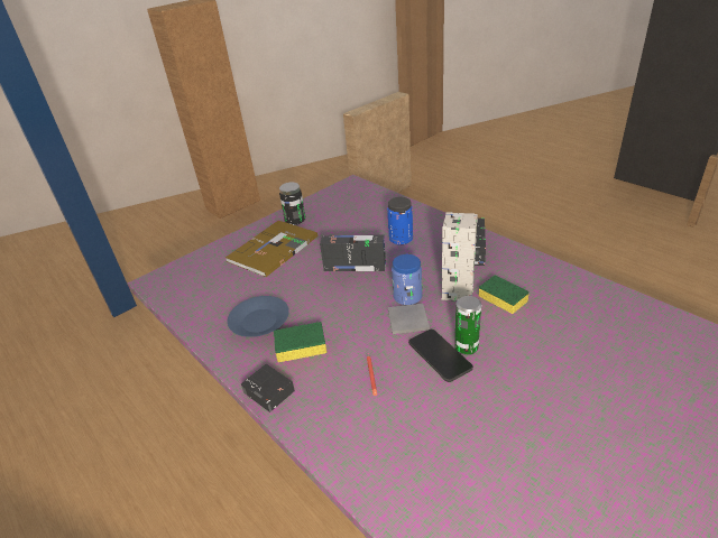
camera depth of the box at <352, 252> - 141 cm.
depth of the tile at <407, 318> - 125 cm.
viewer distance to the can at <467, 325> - 110 cm.
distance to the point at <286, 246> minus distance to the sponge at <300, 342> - 37 cm.
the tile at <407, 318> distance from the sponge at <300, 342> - 27 cm.
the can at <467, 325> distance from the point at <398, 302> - 25 cm.
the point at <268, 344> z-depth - 124 cm.
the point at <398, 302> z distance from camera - 131 cm.
